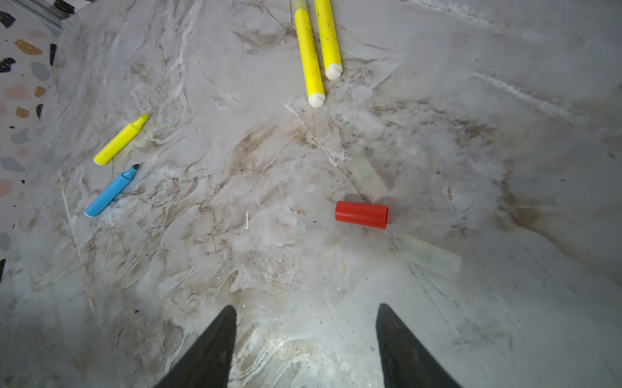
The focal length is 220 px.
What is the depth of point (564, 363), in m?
0.121
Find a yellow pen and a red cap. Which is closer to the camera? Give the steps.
Yellow pen: pixel (130, 131), depth ≈ 31.5 cm
Red cap: pixel (366, 214), depth ≈ 16.2 cm
Compare the depths: 16.2 < 31.5
Answer: red cap
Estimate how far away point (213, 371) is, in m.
0.073
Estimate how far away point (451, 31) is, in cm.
17.0
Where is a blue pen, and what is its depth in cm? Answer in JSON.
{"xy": [121, 181], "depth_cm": 30.4}
